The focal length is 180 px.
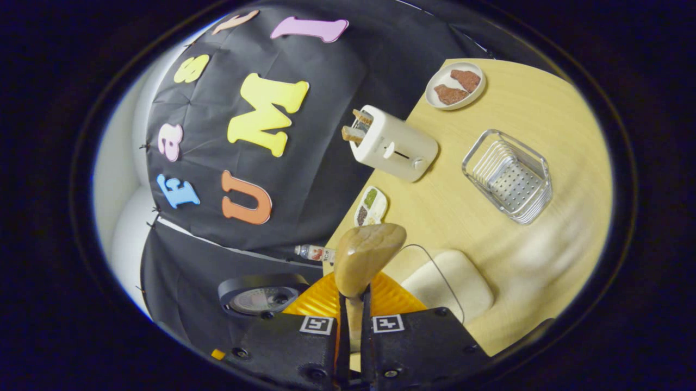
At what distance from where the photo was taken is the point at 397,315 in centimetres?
6.5

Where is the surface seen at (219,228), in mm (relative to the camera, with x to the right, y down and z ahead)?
(-833, 214, 874)

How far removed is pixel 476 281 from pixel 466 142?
0.918 ft

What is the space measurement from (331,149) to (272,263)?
83.9cm

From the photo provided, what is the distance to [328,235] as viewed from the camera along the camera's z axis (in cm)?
95.1

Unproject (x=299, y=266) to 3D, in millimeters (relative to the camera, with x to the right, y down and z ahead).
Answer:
(-332, 510, 1041)

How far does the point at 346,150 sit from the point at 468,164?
1.606 feet

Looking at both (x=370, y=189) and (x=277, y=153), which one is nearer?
(x=370, y=189)

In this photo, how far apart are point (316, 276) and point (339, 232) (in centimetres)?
48.9

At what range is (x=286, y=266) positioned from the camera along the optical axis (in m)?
0.99

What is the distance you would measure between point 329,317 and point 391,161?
0.32 meters

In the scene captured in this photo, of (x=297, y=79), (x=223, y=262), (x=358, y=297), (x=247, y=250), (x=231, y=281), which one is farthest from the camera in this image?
(x=247, y=250)

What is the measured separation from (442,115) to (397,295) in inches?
17.29

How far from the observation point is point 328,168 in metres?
0.71

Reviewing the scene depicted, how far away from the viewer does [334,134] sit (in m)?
0.63

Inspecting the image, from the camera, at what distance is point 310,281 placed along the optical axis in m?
0.97

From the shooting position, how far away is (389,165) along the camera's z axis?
1.132 feet

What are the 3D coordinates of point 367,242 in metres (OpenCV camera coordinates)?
(0.008, 0.024, 0.081)

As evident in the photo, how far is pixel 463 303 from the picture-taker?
0.16 meters

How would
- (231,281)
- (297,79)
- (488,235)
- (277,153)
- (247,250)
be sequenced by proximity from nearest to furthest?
(488,235) < (231,281) < (297,79) < (277,153) < (247,250)

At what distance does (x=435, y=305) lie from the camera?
20.2cm

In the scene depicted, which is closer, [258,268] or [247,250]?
[258,268]

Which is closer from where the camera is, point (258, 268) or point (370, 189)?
point (370, 189)
